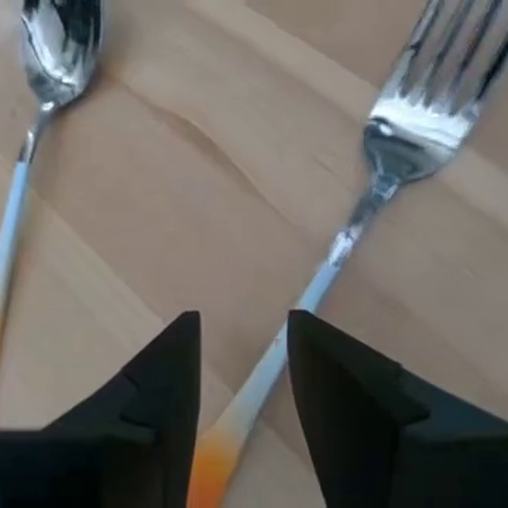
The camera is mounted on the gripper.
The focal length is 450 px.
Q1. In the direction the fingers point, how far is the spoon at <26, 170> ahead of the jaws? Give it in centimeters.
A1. 5.0 centimeters

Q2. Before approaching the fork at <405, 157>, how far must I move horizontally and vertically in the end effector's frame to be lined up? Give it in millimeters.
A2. right: 39 millimeters, up: 39 millimeters

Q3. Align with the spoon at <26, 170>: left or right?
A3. left

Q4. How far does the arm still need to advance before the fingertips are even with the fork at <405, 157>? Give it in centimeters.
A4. 1.9 centimeters

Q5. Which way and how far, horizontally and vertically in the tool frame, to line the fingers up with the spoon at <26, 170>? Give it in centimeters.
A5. left: 6.9 centimeters, up: 3.0 centimeters

